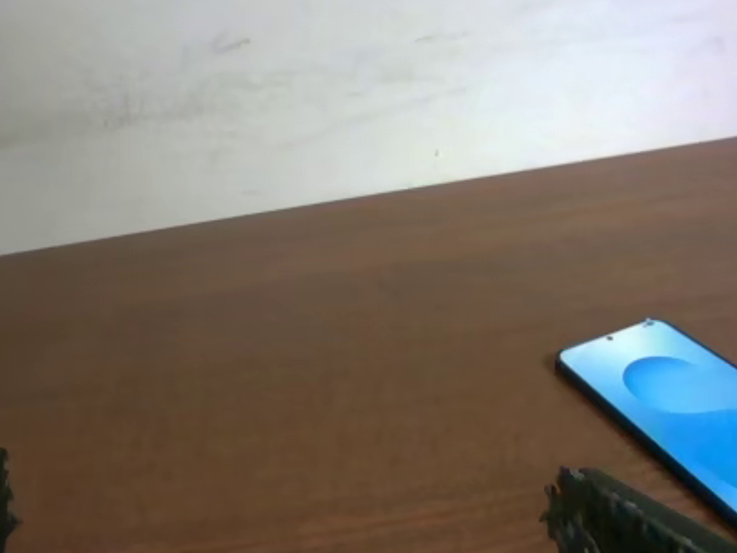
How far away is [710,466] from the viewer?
11.47 inches

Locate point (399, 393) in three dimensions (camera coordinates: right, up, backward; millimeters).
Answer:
(18, -71, -361)

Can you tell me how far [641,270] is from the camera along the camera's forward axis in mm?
452

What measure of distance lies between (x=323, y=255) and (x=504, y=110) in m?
0.241

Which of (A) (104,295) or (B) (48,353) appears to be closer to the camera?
(B) (48,353)

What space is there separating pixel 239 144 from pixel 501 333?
33.1 centimetres

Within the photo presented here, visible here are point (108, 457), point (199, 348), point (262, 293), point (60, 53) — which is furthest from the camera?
point (60, 53)

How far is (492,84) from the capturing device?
1.935 feet

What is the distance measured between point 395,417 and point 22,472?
8.84 inches

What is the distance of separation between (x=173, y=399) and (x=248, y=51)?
33.8 centimetres

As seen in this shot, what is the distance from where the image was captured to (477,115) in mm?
603

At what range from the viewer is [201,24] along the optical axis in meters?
0.527

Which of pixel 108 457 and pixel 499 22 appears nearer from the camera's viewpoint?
pixel 108 457

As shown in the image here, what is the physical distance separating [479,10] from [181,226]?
1.171ft

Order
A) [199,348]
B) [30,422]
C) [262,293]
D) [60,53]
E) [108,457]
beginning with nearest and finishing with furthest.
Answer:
[108,457] → [30,422] → [199,348] → [262,293] → [60,53]

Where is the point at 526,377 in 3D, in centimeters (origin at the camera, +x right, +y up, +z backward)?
(9.2, -6.0, -36.4)

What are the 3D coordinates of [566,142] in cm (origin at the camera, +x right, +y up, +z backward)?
(19.8, 13.5, -63.0)

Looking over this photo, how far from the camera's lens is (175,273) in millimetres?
522

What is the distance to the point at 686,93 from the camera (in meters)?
0.620

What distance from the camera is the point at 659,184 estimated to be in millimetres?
571

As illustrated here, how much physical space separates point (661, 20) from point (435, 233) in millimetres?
292

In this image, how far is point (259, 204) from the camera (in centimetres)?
62.0

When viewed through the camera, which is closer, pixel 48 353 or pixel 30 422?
pixel 30 422
